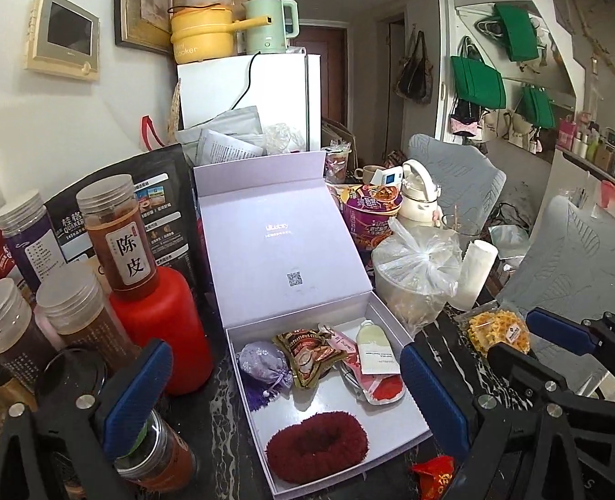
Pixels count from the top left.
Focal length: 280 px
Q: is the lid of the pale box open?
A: yes, it's open
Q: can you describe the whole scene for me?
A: it's a busy room with a dark table crowded with jars, packaged food and a big open box holding a few small things. behind it there's a white appliance with a yellow pot on top, plus grey chairs and some bags hanging up. black and blue gripper parts show along the bottom of the view.
Q: How far apart are the lavender gift box at (x=387, y=437) and the dark red fluffy scrunchie at (x=317, y=447) in real space, point to point, in millimetres? Format: JSON
A: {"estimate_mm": 102}
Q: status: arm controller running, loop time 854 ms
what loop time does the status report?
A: 854 ms
Q: How far is the purple drawstring sachet at (x=262, y=365) from where the picture was taken, in millimetres? Format: JSON
A: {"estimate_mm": 319}
Q: Checking: how far is the dark red fluffy scrunchie at (x=317, y=447) from my camera right now, in millimetres? Format: JSON
A: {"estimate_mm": 230}
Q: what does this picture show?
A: a cluttered dark marbled table with an open box of small items in the middle, surrounded by jars, food packages and parts of a gripper.
